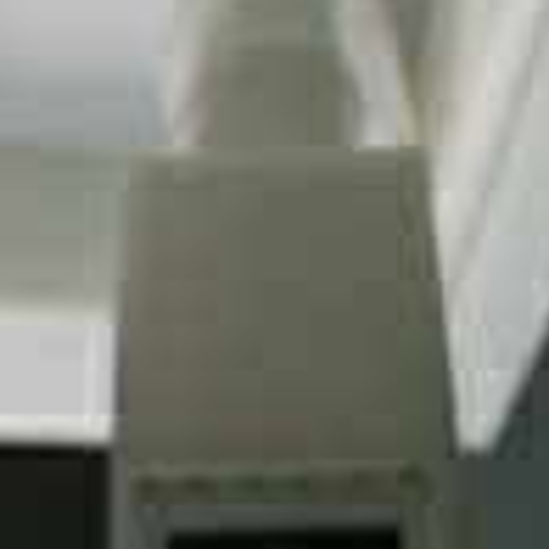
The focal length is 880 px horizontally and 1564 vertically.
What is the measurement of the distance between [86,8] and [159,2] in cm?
1.5

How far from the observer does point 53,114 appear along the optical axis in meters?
0.187

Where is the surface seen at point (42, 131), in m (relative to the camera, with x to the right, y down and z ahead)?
(-0.050, -0.017, 0.189)

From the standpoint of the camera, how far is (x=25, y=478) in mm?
253

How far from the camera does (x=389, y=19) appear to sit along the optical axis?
0.178 m

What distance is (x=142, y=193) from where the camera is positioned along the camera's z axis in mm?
81

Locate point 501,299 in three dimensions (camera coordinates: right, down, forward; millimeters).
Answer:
(47, 3, 188)

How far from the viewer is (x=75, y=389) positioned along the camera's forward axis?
0.186 m

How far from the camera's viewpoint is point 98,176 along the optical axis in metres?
0.190

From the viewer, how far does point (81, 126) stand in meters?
0.189

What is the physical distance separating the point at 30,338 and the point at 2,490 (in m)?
0.085

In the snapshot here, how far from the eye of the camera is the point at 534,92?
16.1 centimetres

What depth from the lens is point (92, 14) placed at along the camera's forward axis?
0.176 metres

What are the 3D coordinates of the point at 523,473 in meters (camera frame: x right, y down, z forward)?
(0.076, 0.034, 0.276)

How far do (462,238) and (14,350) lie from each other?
92mm
